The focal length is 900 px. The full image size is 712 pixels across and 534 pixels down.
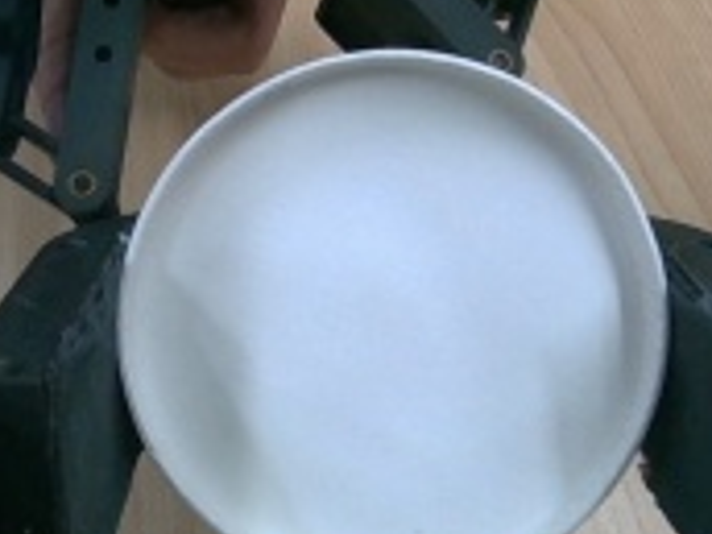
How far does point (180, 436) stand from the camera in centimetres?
9.0

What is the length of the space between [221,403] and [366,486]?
0.054 feet

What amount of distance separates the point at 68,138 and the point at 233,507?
88 mm

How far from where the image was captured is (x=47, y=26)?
0.174 m

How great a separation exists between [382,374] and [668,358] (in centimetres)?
2.9

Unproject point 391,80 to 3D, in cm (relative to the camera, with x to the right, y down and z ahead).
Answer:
(0.3, -1.9, 9.1)

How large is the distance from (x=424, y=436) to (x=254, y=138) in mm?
35

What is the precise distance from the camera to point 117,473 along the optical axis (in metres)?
0.088

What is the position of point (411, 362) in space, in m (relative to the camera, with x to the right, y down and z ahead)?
(0.005, 0.009, 0.091)

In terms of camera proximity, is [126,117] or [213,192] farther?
[126,117]

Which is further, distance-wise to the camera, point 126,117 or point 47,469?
point 126,117

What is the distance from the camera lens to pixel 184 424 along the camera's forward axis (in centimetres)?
9.0

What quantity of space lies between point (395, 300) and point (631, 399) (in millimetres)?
25

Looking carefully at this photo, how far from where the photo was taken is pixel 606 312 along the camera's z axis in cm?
9.2

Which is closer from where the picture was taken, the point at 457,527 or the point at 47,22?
the point at 457,527

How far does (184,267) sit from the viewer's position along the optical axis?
0.300 ft

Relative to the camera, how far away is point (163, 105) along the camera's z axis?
0.295m

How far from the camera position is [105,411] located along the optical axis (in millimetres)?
86

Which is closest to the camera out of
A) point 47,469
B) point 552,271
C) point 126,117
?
point 47,469

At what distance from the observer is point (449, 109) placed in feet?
0.301

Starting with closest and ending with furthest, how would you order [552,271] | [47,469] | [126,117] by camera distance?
[47,469], [552,271], [126,117]

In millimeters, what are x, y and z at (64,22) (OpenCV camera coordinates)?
(-58, -49, 174)
